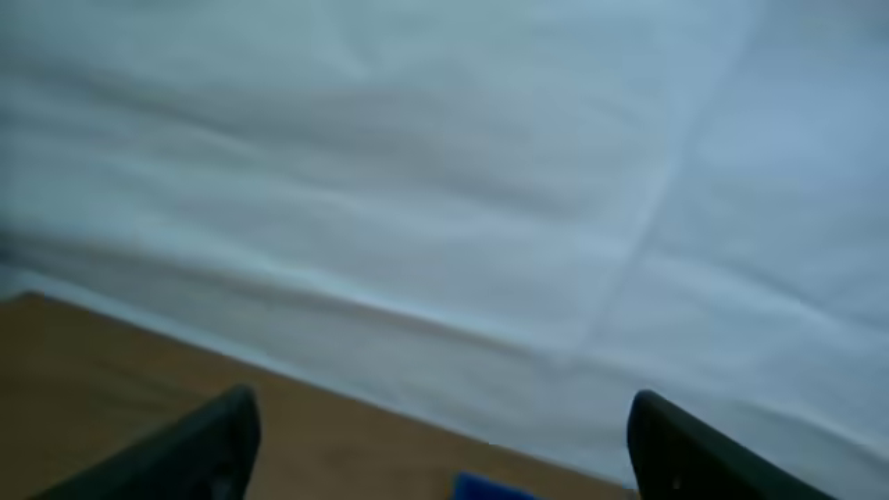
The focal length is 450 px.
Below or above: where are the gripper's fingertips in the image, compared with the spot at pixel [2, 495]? above
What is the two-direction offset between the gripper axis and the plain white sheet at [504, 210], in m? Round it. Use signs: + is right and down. (+0.05, +0.11)
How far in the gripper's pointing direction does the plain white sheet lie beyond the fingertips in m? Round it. 0.41
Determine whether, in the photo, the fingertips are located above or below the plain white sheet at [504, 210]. below
